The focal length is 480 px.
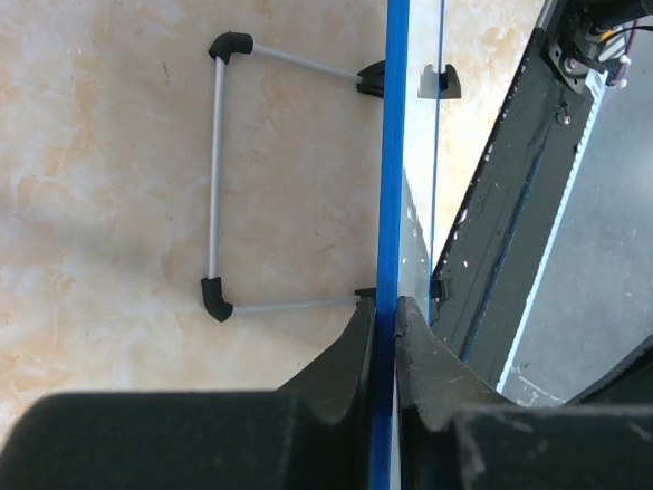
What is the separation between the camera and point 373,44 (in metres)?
0.329

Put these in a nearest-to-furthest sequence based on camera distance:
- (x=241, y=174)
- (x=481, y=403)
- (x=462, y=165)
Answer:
(x=481, y=403)
(x=241, y=174)
(x=462, y=165)

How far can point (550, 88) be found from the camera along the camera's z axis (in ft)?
1.461

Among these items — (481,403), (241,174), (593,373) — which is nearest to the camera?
(481,403)

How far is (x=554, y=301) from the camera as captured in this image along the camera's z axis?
46.2 centimetres

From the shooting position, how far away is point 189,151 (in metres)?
0.267

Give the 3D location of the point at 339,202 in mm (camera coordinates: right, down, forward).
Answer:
(10, -28, 320)

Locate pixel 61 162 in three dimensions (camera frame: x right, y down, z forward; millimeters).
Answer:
(-120, -38, 237)

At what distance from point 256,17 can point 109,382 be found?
0.212 metres

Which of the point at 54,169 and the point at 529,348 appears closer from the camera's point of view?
the point at 54,169

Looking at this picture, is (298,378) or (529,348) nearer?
(298,378)

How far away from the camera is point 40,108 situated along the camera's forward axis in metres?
0.231

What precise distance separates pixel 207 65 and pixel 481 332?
29.3 cm

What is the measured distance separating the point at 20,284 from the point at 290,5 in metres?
0.208

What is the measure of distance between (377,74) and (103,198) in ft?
0.609

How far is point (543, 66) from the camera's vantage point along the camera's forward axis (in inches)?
17.19

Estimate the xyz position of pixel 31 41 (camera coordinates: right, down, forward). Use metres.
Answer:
(-0.128, -0.089, 0.229)

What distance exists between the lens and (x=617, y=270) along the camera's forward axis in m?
0.535

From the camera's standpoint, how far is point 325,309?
0.318 meters

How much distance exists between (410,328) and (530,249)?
0.368 m

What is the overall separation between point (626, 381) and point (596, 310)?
1.378 ft

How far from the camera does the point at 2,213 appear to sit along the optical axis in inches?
8.90

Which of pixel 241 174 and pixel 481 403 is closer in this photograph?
pixel 481 403
